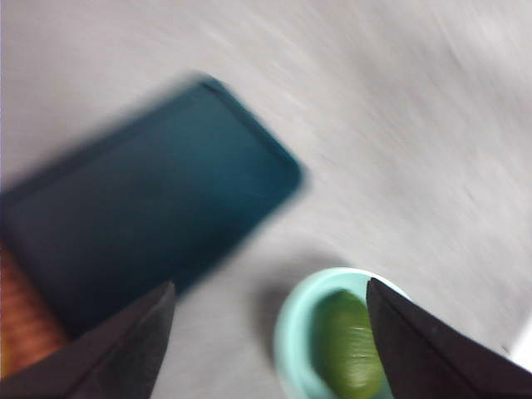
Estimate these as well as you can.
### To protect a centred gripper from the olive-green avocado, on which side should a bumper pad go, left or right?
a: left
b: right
b: right

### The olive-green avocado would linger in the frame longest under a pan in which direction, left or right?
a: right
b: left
a: right

